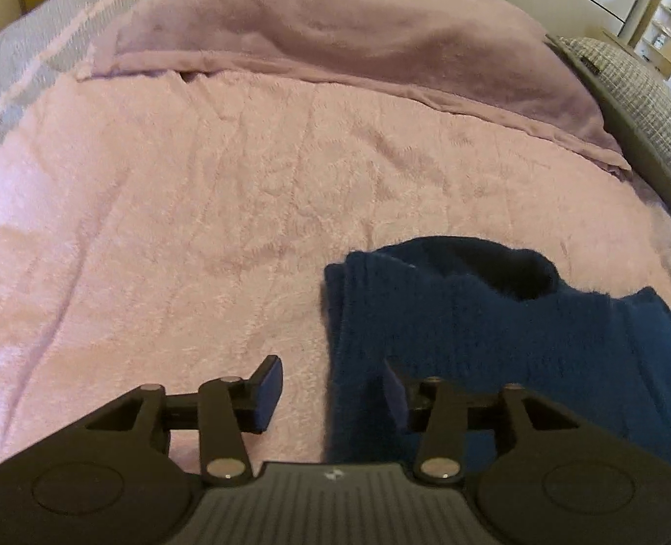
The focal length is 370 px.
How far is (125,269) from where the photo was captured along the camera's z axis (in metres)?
0.222

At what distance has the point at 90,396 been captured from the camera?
0.549ft

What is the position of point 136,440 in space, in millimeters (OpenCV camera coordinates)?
(-41, 35, 62)

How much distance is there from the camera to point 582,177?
1.245 ft

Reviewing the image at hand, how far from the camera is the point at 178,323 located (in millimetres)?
209

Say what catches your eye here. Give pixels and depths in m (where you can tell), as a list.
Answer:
- dark blue knit sweater [512,335]
- grey checked pillow [655,110]
- mauve pillow [341,46]: 0.348 m
- pink bedspread [194,208]: 0.257 m

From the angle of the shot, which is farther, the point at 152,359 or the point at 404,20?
the point at 404,20

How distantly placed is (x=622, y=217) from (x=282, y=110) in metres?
0.434

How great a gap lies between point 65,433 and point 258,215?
219 mm

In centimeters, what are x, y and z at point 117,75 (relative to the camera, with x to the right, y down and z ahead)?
(-24.4, -22.2, 31.3)

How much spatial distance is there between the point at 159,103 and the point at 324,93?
0.555 feet

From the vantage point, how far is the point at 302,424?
0.601 ft

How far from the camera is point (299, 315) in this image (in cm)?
22.5

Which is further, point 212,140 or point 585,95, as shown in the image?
point 585,95

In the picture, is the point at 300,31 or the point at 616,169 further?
the point at 616,169

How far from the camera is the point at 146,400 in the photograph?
82mm

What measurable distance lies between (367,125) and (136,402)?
0.312 m

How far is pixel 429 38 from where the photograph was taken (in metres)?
0.353
